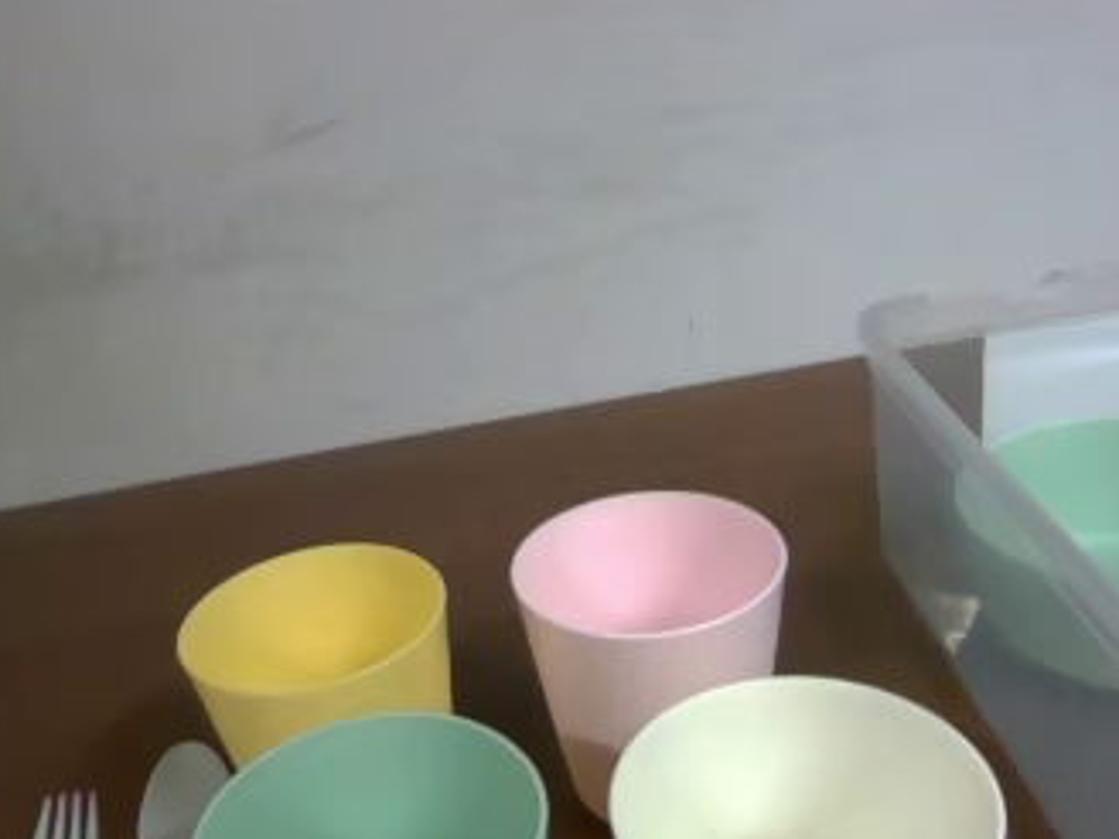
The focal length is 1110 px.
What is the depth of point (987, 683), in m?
0.353
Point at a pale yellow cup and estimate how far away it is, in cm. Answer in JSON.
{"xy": [312, 639], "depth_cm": 35.2}
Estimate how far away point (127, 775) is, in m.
0.406
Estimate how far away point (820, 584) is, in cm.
43.5
